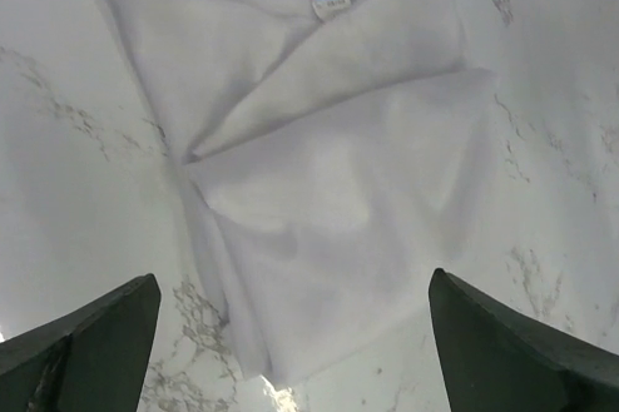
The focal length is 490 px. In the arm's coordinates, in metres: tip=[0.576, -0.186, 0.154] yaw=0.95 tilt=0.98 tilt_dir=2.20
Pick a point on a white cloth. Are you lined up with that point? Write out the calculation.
White cloth: at (323, 140)
Where the gripper would land if lowered vertically: (191, 264)
Offset right in the image ≈ 0.066 m
Offset up in the image ≈ 0.067 m
Image right, in the arm's axes = (cos(yaw), sin(yaw)) = (cos(0.95), sin(0.95)) = (0.582, 0.813)
Image up, in the arm's axes = (-sin(yaw), cos(yaw)) = (-0.813, 0.582)
Move = offset right × image right + offset up × image up = 0.066 × (0.582, 0.813) + 0.067 × (-0.813, 0.582) = (-0.016, 0.093) m
Target = tip + move = (0.576, -0.186) + (-0.016, 0.093) = (0.560, -0.093) m
Distance to move = √((-0.016)² + 0.093²) = 0.094 m
Lined up (within 0.02 m)? 0.094 ≥ 0.02, so no
